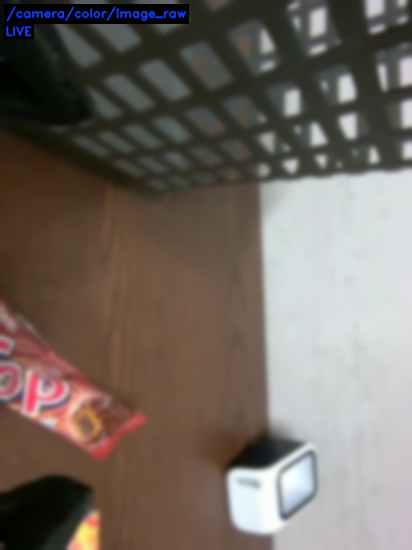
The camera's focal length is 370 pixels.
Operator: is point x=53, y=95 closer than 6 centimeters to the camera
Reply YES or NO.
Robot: NO.
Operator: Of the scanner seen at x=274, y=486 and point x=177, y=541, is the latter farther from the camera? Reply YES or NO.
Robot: NO.
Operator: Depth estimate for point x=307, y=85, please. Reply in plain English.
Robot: 16.9 centimeters from the camera.
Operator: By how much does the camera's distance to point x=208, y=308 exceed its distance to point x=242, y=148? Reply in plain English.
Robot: 22.3 centimeters behind.
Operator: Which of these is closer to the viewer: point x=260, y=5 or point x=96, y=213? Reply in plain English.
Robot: Point x=260, y=5.
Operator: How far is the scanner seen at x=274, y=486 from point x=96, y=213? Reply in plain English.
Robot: They're about 37.9 centimeters apart.
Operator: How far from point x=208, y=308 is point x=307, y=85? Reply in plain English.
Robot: roughly 32.1 centimeters
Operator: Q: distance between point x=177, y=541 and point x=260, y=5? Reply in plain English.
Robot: My estimate is 44.6 centimeters.
